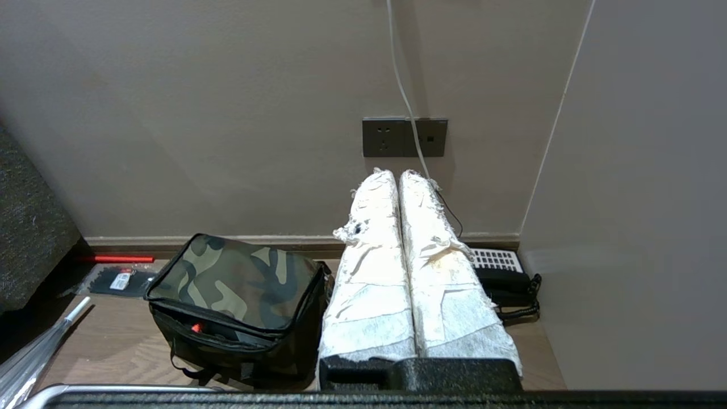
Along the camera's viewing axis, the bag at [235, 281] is 73.4 centimetres out.
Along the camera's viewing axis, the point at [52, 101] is 75.1 centimetres out.
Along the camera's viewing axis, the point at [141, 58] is 69.3 centimetres out.
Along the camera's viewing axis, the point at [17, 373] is 76.0 centimetres out.
